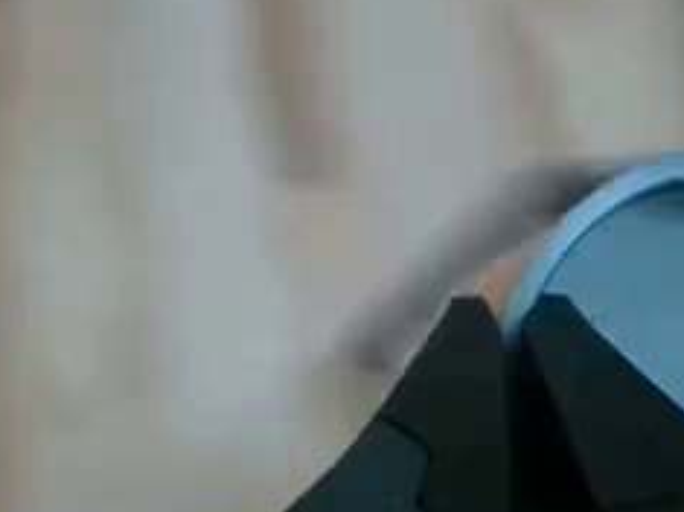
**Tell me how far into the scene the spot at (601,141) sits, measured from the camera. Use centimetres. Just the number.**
40.1

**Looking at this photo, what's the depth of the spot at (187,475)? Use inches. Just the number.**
12.8

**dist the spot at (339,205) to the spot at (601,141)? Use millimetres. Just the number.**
121

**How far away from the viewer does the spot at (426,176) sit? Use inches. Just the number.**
14.9

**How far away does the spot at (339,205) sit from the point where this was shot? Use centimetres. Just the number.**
36.7

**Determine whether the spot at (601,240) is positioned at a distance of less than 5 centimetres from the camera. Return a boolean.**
false

